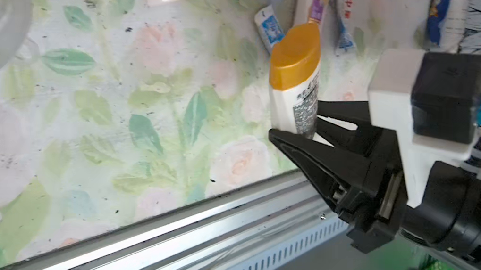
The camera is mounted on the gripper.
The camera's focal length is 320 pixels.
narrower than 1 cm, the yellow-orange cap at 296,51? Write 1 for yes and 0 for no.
0
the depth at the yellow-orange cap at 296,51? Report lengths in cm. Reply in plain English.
The estimated depth of the yellow-orange cap at 296,51 from the camera is 19.2 cm.
